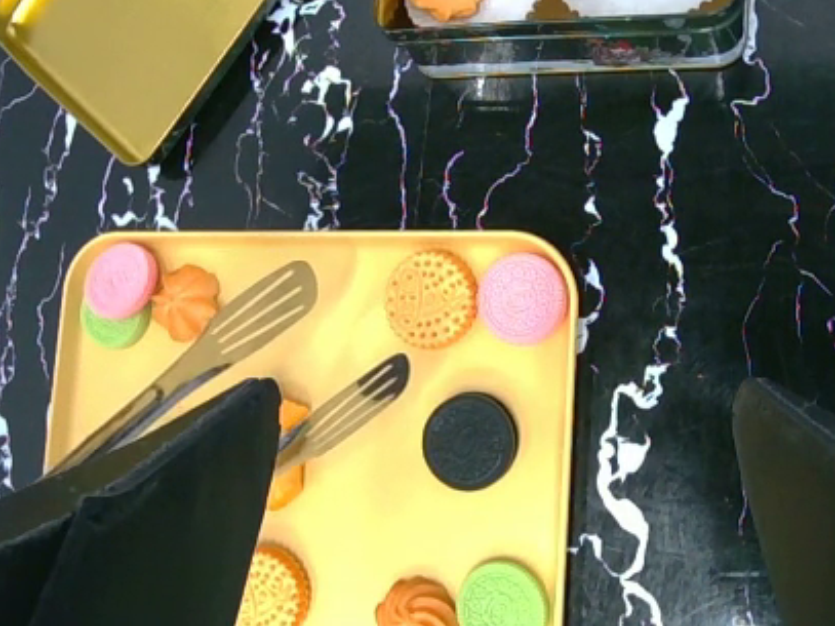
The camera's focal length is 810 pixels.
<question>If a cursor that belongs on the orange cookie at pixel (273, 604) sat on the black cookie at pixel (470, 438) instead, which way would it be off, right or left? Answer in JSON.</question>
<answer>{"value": "right"}</answer>
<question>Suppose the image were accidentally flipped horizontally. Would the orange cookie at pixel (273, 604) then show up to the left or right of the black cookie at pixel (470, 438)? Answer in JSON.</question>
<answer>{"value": "right"}</answer>
